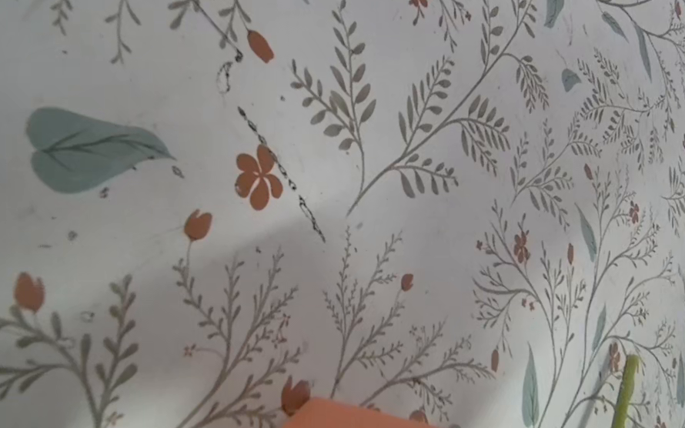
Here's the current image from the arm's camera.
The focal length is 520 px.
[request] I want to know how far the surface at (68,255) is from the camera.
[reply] 11 centimetres
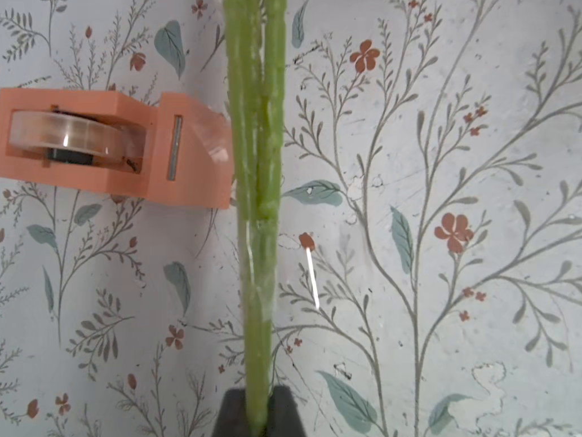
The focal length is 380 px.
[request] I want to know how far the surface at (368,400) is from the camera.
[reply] 18 centimetres
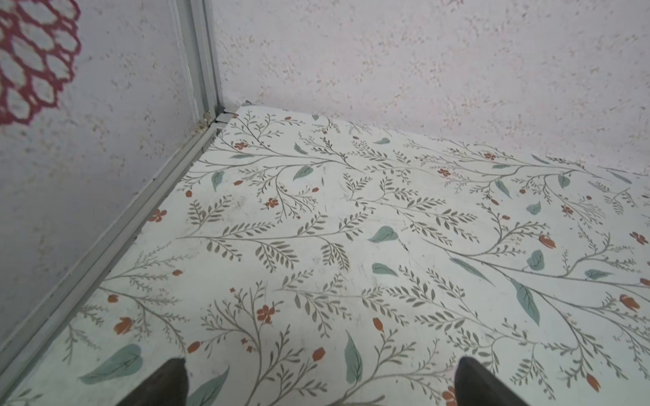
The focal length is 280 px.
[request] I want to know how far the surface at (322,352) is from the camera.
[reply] 18 centimetres
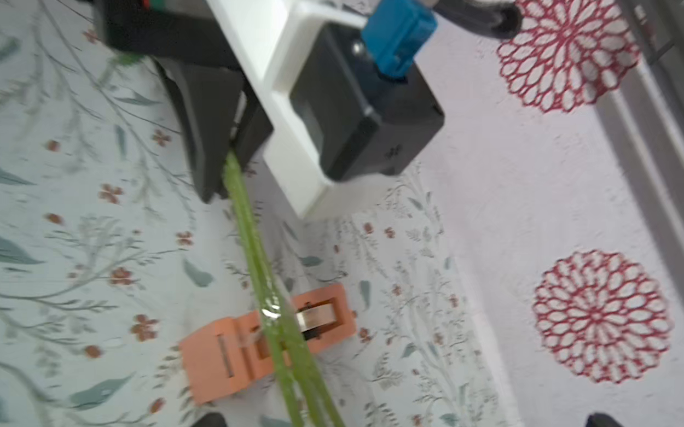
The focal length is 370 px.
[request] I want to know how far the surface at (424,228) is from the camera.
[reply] 56 centimetres
